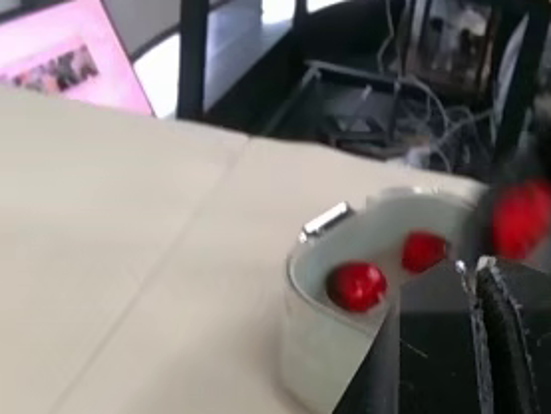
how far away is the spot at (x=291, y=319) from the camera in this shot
Roughly 362 millimetres from the viewpoint.
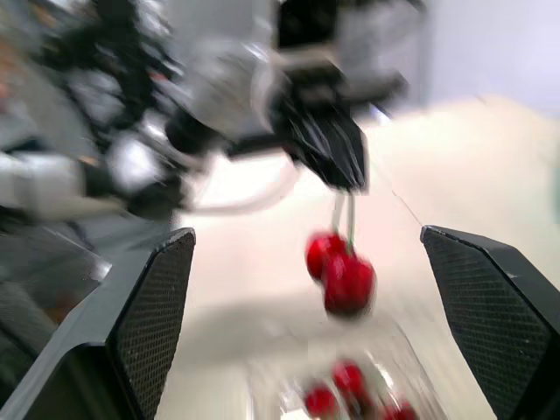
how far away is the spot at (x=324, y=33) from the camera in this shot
Roughly 201 millimetres from the viewpoint.
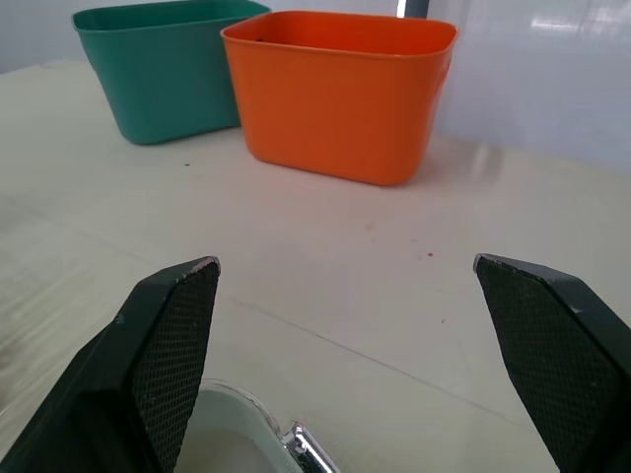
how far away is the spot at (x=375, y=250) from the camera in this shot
Roughly 355 millimetres from the viewpoint.
